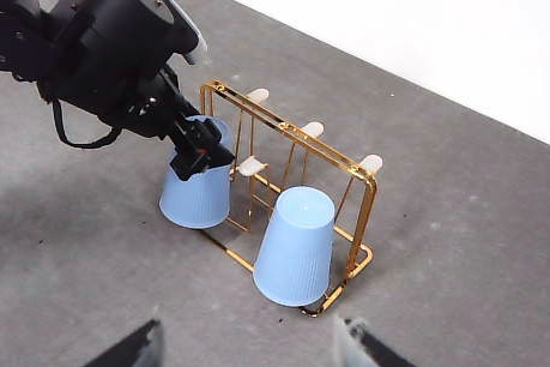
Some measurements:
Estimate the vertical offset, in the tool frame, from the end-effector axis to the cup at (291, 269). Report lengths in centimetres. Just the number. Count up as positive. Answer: -15.4
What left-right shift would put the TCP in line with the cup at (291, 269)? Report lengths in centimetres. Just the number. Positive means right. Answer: +3.2
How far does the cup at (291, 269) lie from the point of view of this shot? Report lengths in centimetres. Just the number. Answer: 52.5
